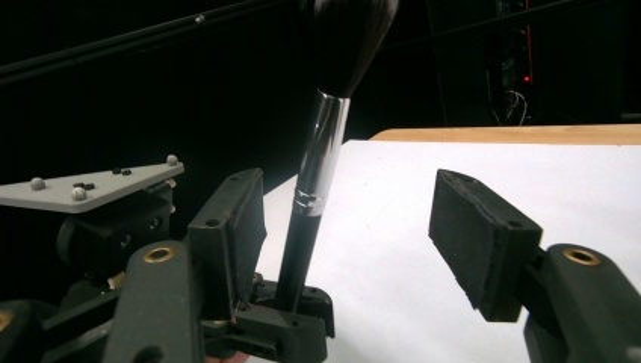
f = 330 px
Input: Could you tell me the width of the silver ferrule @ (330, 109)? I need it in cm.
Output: About 1.1 cm, judging by the image.
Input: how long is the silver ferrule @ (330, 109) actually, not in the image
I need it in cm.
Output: I make the silver ferrule @ (330, 109) about 4.5 cm.
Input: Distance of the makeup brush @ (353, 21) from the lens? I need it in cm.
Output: About 7.6 cm.
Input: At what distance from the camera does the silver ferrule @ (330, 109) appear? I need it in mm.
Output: I'd estimate 110 mm.
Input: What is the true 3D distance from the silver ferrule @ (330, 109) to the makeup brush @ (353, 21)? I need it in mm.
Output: I'd say 37 mm.
